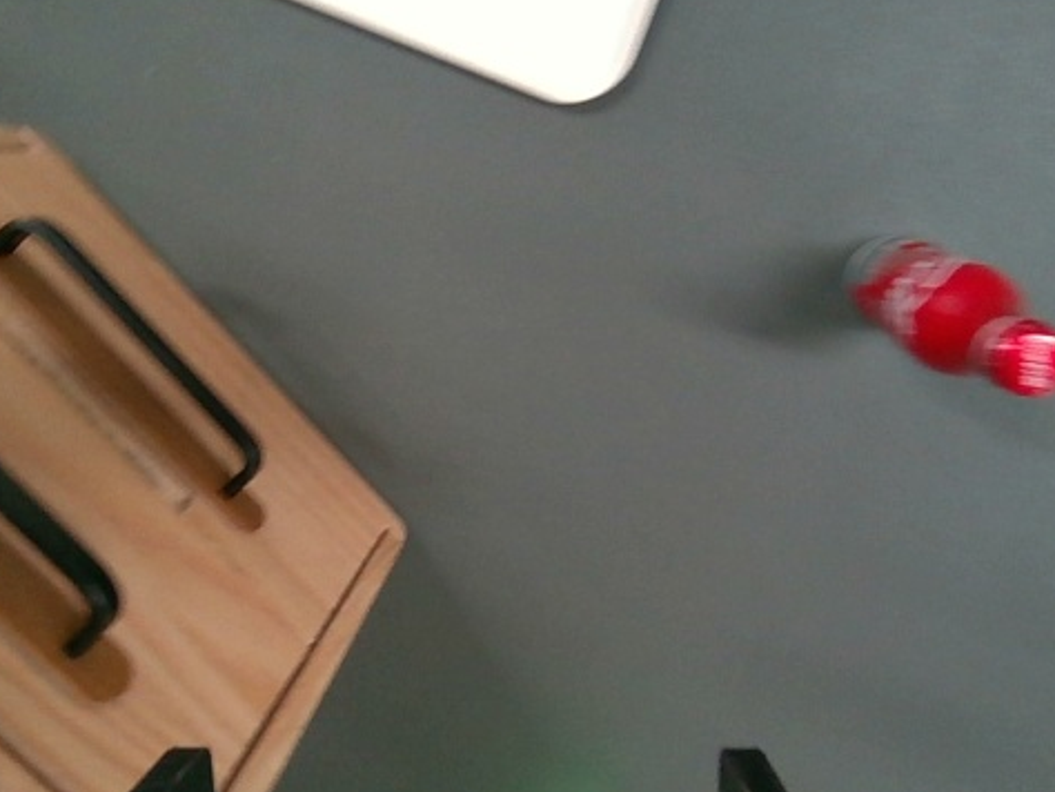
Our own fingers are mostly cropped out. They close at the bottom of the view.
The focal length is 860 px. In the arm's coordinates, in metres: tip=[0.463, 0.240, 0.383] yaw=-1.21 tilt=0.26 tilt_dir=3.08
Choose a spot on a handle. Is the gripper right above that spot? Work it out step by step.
Handle: pixel (7, 236)
Going straight down, the gripper lands at: (568, 321)
Error right in the image ≈ -0.262 m
Error up in the image ≈ 0.067 m
Image right, in the arm's axes = (cos(yaw), sin(yaw)) = (cos(-1.21), sin(-1.21)) = (0.353, -0.936)
Image up, in the arm's axes = (-sin(yaw), cos(yaw)) = (0.936, 0.353)
Move = error right × image right + error up × image up = -0.262 × (0.353, -0.936) + 0.067 × (0.936, 0.353) = (-0.030, 0.269) m
Goal = tip + move = (0.463, 0.240) + (-0.030, 0.269) = (0.433, 0.509) m
Length of the move = √((-0.030)² + 0.269²) = 0.271 m
Lined up (within 0.02 m)? 0.271 ≥ 0.02, so no
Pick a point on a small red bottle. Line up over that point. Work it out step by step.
Small red bottle: pixel (949, 308)
Going straight down, the gripper lands at: (568, 321)
Error right in the image ≈ 0.174 m
Error up in the image ≈ 0.033 m
Image right, in the arm's axes = (cos(yaw), sin(yaw)) = (cos(-1.21), sin(-1.21)) = (0.353, -0.936)
Image up, in the arm's axes = (-sin(yaw), cos(yaw)) = (0.936, 0.353)
Move = error right × image right + error up × image up = 0.174 × (0.353, -0.936) + 0.033 × (0.936, 0.353) = (0.092, -0.151) m
Goal = tip + move = (0.463, 0.240) + (0.092, -0.151) = (0.555, 0.089) m
Length of the move = √(0.092² + (-0.151)²) = 0.177 m
Lined up to begin with (within 0.02 m)? 0.177 ≥ 0.02, so no
